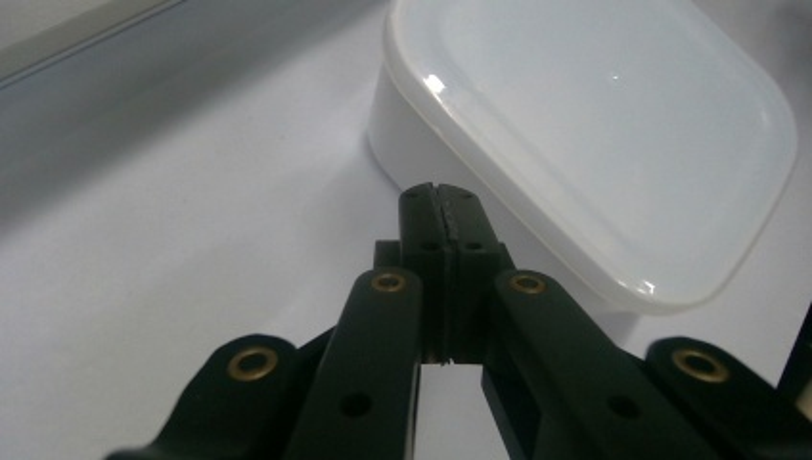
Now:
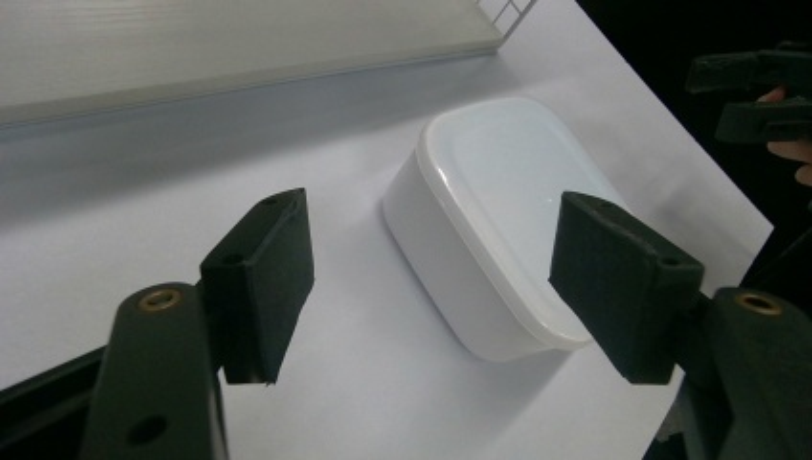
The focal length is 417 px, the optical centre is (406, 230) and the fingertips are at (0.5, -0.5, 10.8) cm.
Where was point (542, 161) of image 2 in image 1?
[592, 15]
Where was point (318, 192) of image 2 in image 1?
[280, 143]
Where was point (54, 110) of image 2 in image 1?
out of view
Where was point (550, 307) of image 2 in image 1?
[634, 255]
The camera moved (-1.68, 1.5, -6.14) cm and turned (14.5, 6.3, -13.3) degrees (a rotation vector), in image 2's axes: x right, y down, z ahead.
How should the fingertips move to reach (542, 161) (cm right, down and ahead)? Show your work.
Match in image 1: (592, 15)
Lens distortion: small, but the point shifts too little to triangulate reliably
Estimated depth: about 21.9 cm
Right of the camera = (x - centre x) * depth / focal length = (542 - 406) * 21.9 / 417 = 7.1 cm
Down from the camera = (y - centre y) * depth / focal length = (161 - 230) * 21.9 / 417 = -3.6 cm
Offset = (right, down, depth) - fingertips = (7.1, -3.6, 21.9) - (0.5, -0.5, 10.8) = (6.6, -3.1, 11.1) cm
Would closing now pinch that exact spot? no
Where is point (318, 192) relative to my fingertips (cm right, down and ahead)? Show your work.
Match in image 1: (280, 143)
Lens distortion: small
Corrected for the turn = (280, 143) rotated by (-14.5, -6.3, 13.3) degrees = (245, 216)
Shift in x = 245 - 318 = -73 px
Pixels from centre = 245 - 406 = -161 px
Depth = (focal length * move right - pixels from centre * move ahead) / shift = (417 * (-1.68) - (-161) * (-6.14)) / (-73) = (-700.56 - 988.54) / (-73) = -1689.1 / (-73) = 23.1 cm
Right of the camera = (x - centre x) * depth / focal length = (318 - 406) * 23.1 / 417 = -4.9 cm
Down from the camera = (y - centre y) * depth / focal length = (192 - 230) * 23.1 / 417 = -2.1 cm
Offset = (right, down, depth) - fingertips = (-4.9, -2.1, 23.1) - (0.5, -0.5, 10.8) = (-5.4, -1.6, 12.3) cm
Would closing now pinch that exact spot? no
